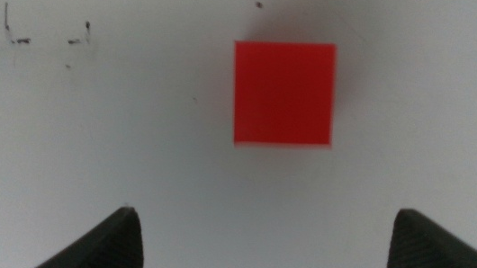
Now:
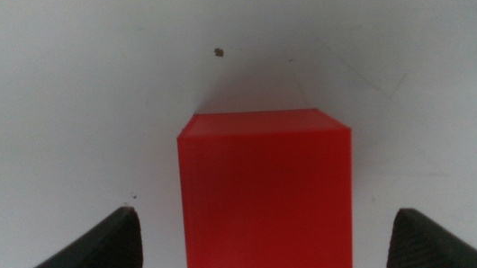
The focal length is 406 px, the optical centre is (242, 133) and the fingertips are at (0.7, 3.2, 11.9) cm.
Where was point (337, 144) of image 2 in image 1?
[329, 58]
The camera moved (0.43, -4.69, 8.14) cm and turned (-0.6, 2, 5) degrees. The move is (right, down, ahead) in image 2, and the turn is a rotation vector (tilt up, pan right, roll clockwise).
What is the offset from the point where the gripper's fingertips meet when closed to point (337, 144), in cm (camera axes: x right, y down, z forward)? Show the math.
In image 1: (329, 58)
Lens distortion: small
Corrected for the turn = (329, 58) rotated by (0.6, -2, -5) degrees = (307, 47)
Disparity in y = 47 - 144 = -97 px
Pixels from centre = 47 - 133 = -86 px
Depth = (focal length * move down - pixels from centre * move ahead) / disparity = (406 * (-4.69) - (-86) * 8.14) / (-97) = (-1904.14 - (-700.04)) / (-97) = -1204.1 / (-97) = 12.4 cm
Right of the camera = (x - centre x) * depth / focal length = (337 - 242) * 12.4 / 406 = 2.9 cm
Down from the camera = (y - centre y) * depth / focal length = (144 - 133) * 12.4 / 406 = 0.3 cm
Offset = (right, down, depth) - fingertips = (2.9, 0.3, 12.4) - (0.7, 3.2, 11.9) = (2.2, -2.9, 0.5) cm
Between the fingers? no
